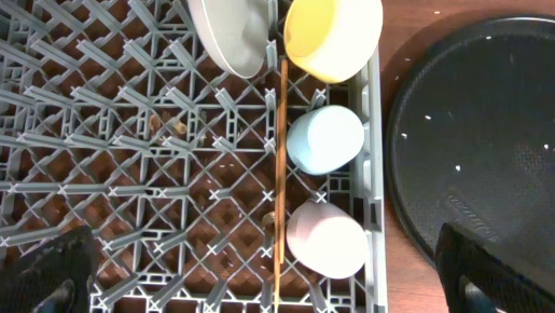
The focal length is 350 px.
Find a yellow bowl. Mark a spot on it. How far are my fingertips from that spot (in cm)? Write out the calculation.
Where the fingertips would meet: pixel (265, 243), depth ≈ 9.5 cm
Yellow bowl: pixel (334, 21), depth ≈ 34.7 cm
Ahead = object depth - fingertip depth = 34.7 - 9.5 = 25.2 cm
Right of the fingertips ≈ 6.5 cm
Down from the fingertips ≈ -13.1 cm
Straight-line distance = √(ahead² + right² + down²) = √(25.2² + 6.5² + (-13.1)²) = 29.1 cm
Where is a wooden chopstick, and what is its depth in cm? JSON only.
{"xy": [281, 158], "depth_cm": 42.3}
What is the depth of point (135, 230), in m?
0.42
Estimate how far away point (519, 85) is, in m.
0.45
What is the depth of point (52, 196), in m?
0.43
